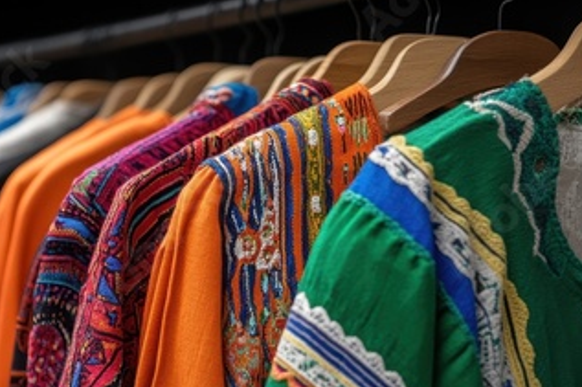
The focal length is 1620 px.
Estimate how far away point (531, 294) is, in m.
1.364
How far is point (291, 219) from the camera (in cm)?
143.8
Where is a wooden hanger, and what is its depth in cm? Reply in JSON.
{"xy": [474, 74], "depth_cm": 145.6}
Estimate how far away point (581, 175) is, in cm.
144.6
